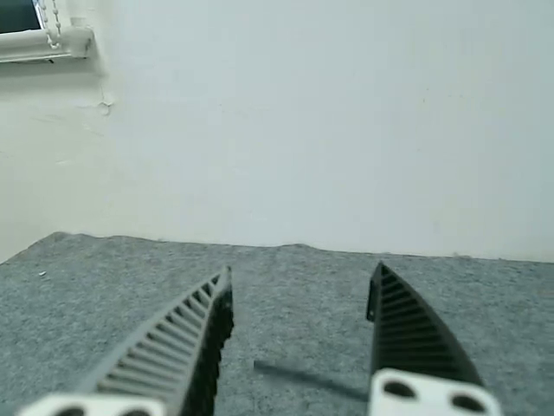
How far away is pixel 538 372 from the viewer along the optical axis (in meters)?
0.290

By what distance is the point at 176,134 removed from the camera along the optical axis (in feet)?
1.490

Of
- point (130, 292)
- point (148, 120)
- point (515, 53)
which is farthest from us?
point (148, 120)

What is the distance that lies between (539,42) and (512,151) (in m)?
0.101

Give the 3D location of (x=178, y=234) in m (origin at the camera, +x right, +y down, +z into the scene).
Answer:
(-0.126, 0.034, 0.512)

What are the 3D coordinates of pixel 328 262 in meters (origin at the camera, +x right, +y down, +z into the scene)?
(0.061, 0.062, 0.450)

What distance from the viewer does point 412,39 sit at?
0.369 meters

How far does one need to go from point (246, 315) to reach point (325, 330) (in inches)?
2.97

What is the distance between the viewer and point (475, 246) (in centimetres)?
44.1

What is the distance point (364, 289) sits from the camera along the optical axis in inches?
15.65

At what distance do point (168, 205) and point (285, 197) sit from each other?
0.153 metres

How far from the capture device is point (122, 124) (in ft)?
1.515

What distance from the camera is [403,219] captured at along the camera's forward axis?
445mm

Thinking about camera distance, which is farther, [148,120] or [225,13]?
[148,120]

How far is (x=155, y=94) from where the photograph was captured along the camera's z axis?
1.438 feet

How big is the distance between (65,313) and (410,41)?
0.422m

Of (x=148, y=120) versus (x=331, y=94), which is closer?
(x=331, y=94)

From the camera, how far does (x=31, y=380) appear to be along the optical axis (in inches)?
11.96

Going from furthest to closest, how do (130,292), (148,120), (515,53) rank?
1. (148,120)
2. (130,292)
3. (515,53)

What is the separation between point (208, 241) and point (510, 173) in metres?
0.354

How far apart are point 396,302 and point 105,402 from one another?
75mm

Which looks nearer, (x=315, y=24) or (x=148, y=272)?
(x=315, y=24)

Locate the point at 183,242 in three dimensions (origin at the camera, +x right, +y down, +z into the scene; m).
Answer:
(-0.120, 0.044, 0.511)
